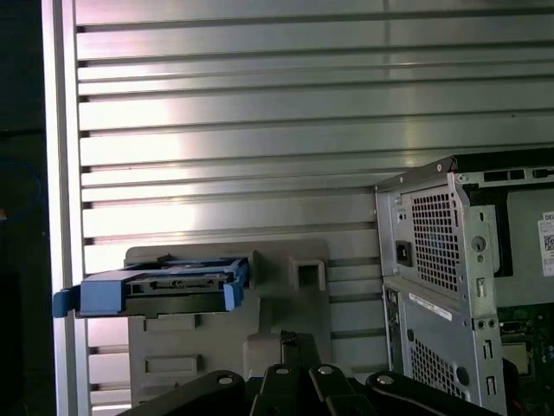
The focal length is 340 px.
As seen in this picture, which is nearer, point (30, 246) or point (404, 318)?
point (404, 318)

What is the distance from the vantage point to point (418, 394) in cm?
9.6

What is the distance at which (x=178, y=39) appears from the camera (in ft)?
1.257

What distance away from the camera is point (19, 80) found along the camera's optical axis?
119.6 cm

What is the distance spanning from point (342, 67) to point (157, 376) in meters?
0.394

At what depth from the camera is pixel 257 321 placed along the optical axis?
0.366 meters

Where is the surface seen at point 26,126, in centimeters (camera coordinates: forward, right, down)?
(119.0, -88.3, -30.3)

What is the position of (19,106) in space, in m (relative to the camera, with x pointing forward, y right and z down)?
(1.192, -0.909, -0.373)

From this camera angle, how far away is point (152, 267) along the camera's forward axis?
12.65 inches

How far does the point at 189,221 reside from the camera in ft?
1.242

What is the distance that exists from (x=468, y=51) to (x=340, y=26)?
0.152 metres

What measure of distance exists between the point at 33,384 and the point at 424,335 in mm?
1378

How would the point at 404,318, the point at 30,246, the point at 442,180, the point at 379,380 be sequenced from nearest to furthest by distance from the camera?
the point at 379,380 < the point at 442,180 < the point at 404,318 < the point at 30,246

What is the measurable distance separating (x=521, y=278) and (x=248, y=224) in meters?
0.250

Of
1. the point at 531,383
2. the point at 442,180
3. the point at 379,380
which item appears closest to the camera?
the point at 379,380

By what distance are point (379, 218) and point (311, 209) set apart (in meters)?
0.075

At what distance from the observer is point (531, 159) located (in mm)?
217

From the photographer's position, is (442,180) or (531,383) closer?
(442,180)

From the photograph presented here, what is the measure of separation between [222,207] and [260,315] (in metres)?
0.122

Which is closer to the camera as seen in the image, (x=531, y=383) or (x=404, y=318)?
(x=404, y=318)

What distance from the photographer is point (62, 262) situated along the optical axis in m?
0.372

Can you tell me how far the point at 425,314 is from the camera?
0.894 feet

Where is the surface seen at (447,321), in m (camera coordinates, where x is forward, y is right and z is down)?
(0.237, 0.119, 0.076)
